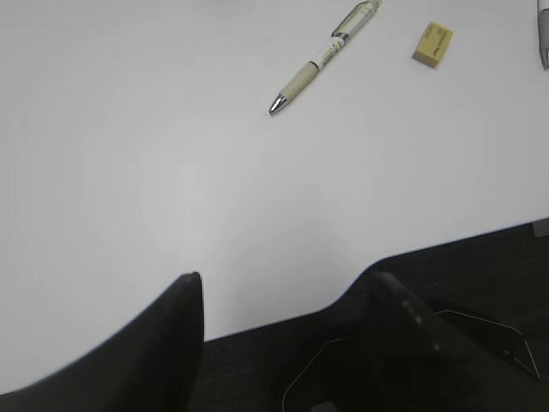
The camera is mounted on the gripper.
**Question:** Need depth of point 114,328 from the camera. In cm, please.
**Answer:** about 28.9 centimeters

